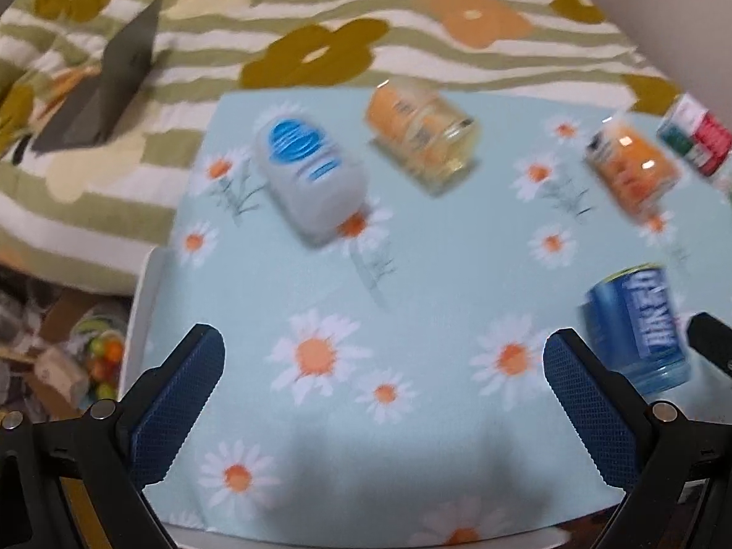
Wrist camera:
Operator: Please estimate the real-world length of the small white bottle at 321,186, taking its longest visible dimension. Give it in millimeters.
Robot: 92
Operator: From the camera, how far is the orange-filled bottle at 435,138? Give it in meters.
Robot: 0.274
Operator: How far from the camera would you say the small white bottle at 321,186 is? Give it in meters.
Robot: 0.243
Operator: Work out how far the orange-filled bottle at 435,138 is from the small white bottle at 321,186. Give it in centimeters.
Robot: 9.2
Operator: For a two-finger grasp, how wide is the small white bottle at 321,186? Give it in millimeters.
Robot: 55
